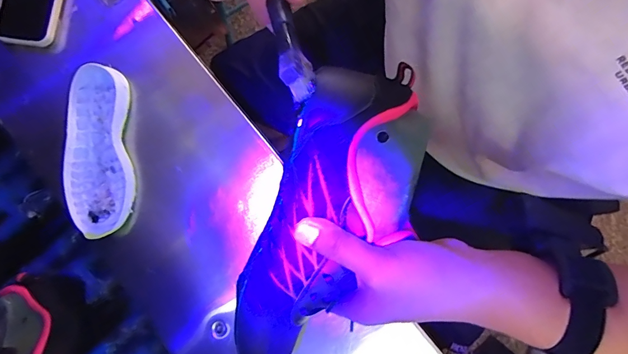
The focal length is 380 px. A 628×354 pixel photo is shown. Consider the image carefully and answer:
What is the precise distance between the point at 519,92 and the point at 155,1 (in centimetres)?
47.1

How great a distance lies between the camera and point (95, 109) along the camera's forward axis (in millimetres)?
462

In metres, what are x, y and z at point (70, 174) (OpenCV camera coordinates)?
(-0.297, -0.003, 0.459)

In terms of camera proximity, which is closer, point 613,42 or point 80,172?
point 613,42

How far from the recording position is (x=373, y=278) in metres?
0.242

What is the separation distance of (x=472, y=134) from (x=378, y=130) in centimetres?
15.3

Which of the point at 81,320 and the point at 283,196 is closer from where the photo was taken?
the point at 283,196

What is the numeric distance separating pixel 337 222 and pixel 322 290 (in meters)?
0.055

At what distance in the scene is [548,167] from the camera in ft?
1.006

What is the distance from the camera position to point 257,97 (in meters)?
0.643

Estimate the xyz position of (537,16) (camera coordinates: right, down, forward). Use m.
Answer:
(0.157, -0.113, 0.265)

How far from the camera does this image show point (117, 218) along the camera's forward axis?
1.463ft

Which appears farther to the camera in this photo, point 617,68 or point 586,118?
point 586,118

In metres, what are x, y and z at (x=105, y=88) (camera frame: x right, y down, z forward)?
(-0.257, -0.109, 0.464)

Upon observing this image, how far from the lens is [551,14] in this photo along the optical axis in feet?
0.839

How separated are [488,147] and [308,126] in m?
0.194

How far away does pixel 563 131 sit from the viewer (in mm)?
287

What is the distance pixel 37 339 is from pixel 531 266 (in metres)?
0.492

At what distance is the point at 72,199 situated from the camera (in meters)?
0.454

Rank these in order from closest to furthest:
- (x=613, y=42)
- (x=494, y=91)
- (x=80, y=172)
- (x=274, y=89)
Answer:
(x=613, y=42)
(x=494, y=91)
(x=80, y=172)
(x=274, y=89)

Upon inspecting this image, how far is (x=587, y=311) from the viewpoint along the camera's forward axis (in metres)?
0.234

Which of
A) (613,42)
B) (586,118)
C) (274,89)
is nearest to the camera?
(613,42)

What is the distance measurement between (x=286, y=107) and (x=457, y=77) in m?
0.361
